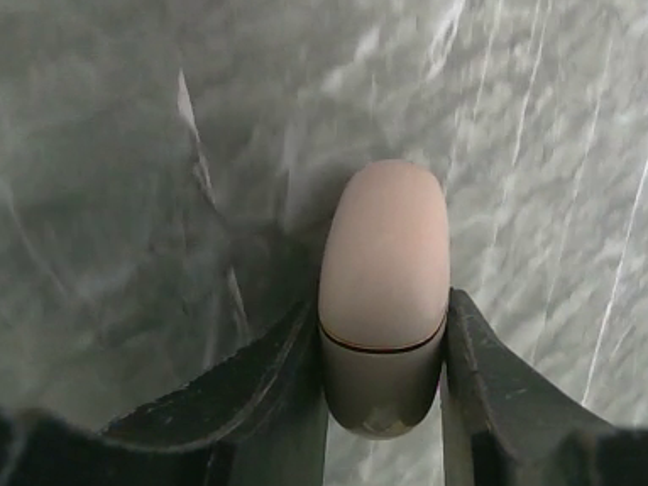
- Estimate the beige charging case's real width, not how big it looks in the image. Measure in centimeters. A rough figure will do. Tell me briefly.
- The beige charging case is approximately 2 cm in width.
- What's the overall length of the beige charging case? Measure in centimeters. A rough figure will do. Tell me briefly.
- End to end, the beige charging case spans about 5 cm.
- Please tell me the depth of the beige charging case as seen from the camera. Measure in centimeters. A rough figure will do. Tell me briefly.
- From the lens, the beige charging case is about 11 cm away.
